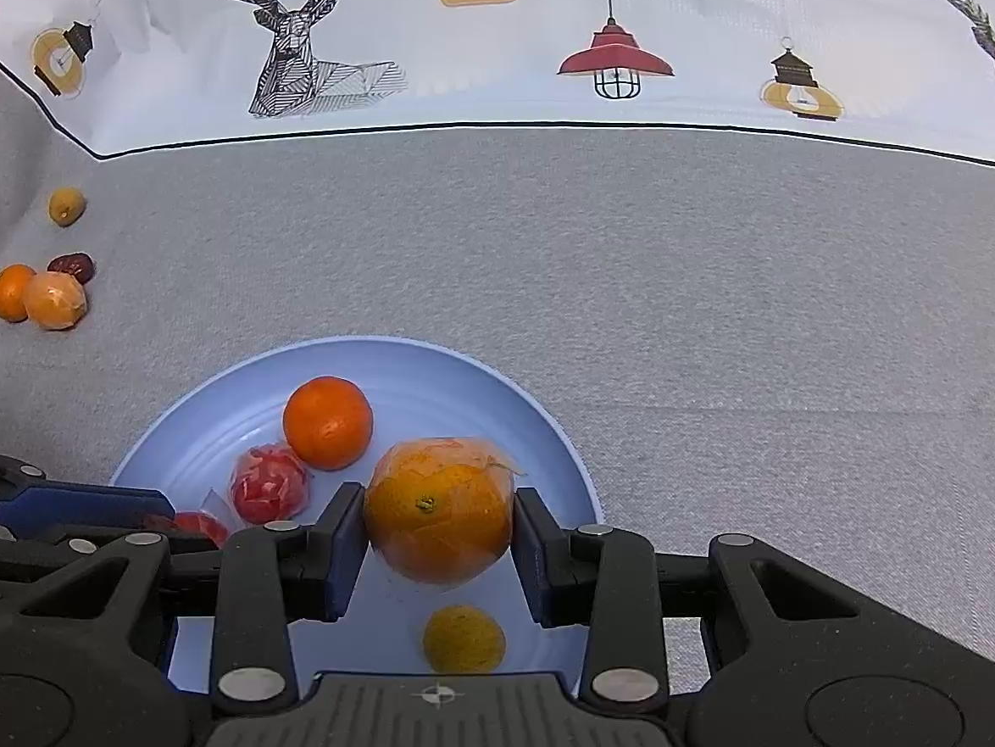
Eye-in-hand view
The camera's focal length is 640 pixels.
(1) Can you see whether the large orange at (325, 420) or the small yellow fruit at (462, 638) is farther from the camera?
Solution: the large orange
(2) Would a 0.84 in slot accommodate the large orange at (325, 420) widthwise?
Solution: no
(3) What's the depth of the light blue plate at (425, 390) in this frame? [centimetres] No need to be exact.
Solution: 26 cm
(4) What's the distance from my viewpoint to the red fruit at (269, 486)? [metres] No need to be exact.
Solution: 0.23 m
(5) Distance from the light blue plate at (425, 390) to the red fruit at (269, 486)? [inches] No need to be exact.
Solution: 3 in
